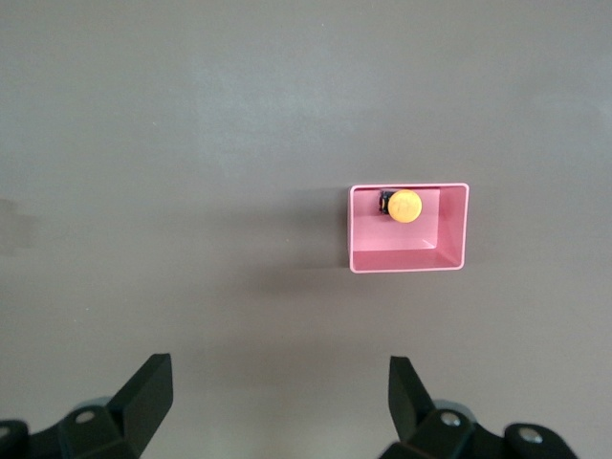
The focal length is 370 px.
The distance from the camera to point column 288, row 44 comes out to 0.468 m.
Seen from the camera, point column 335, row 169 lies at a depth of 0.502 m.
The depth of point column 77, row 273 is 0.513 m.
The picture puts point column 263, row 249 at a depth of 0.519 m.
